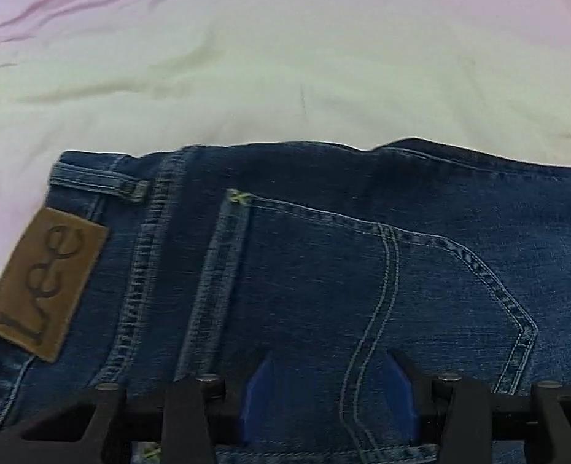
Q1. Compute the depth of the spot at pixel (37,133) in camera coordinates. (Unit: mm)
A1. ~320 mm.

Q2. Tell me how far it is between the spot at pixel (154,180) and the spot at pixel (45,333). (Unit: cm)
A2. ~10.1 cm.

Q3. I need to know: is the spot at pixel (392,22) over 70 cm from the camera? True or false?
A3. False.

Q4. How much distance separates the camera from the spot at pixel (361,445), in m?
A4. ~0.177 m.

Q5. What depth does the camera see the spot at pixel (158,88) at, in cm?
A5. ~32.0 cm.

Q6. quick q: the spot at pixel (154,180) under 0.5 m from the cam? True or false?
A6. True.

